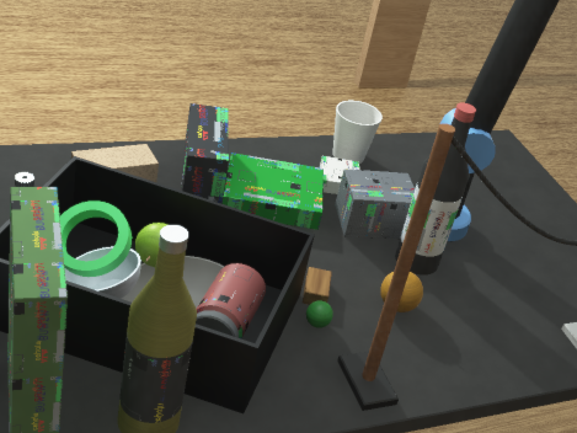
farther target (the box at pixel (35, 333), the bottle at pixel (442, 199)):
bottle
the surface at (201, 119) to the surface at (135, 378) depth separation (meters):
0.49
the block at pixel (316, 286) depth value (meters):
1.43
